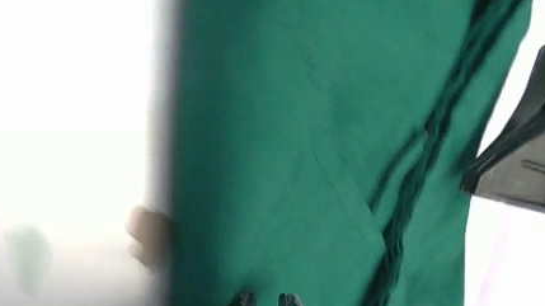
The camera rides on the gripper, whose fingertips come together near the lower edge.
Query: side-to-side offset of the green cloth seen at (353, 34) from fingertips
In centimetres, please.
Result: Right: 3 centimetres
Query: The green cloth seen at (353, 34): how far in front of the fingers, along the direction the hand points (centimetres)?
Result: 7 centimetres
